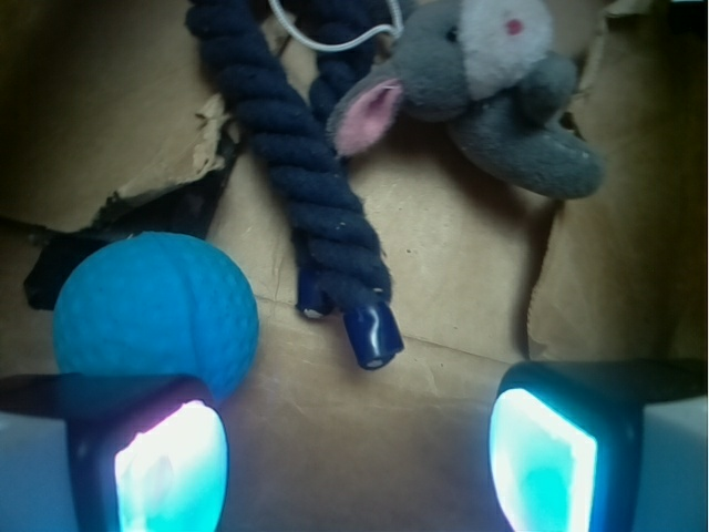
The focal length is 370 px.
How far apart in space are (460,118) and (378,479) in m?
0.109

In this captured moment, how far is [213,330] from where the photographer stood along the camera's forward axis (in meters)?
0.080

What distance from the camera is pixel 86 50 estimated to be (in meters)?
0.112

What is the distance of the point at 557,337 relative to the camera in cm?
11.3

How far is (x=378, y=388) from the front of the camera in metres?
0.112

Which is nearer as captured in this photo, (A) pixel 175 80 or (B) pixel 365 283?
(B) pixel 365 283

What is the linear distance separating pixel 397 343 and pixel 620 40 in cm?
14.4

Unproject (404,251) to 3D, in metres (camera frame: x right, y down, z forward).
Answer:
(0.022, -0.007, 0.118)

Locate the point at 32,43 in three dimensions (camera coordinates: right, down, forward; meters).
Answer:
(-0.104, -0.078, 0.110)

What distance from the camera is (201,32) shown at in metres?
0.095

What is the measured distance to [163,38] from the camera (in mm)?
114

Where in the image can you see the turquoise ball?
[155, 311]

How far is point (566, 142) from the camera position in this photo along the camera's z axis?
0.308 feet

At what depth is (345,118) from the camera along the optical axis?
0.314 feet

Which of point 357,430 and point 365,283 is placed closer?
point 365,283

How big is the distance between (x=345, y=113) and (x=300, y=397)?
82mm

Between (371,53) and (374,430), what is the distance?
0.366 feet

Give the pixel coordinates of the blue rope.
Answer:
[298, 188]
